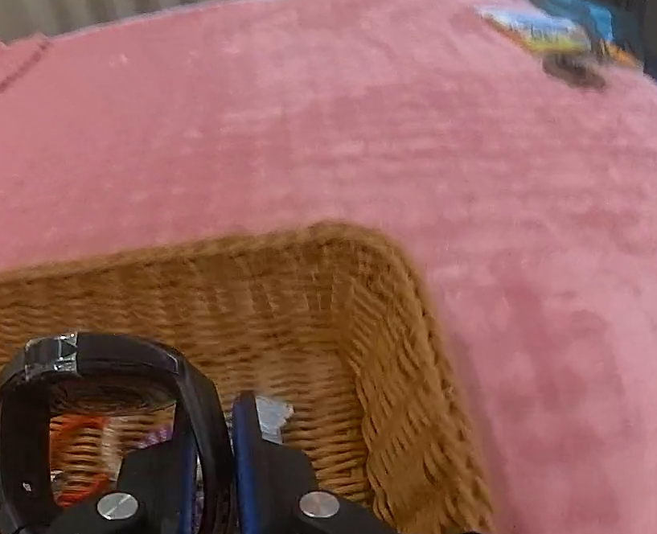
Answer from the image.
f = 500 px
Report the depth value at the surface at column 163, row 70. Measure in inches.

26.2 inches

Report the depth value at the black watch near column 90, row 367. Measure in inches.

4.0 inches

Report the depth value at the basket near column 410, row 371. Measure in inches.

7.3 inches

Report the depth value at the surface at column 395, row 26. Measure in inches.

29.4 inches

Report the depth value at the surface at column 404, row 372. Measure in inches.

7.5 inches

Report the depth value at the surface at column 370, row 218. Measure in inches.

13.6 inches

